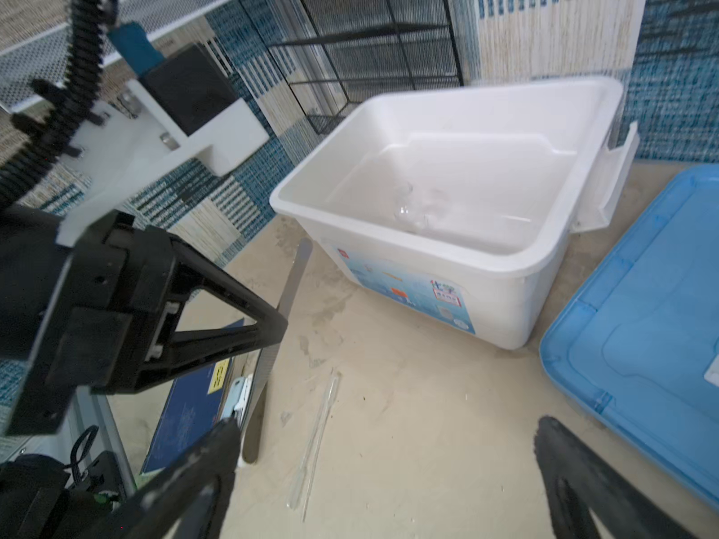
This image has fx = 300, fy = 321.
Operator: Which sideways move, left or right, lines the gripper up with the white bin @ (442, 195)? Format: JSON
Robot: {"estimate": "right"}
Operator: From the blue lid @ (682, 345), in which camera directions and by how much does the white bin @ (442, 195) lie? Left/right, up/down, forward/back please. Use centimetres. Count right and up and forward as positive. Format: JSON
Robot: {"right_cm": -18.1, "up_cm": 17.7, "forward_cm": 22.3}
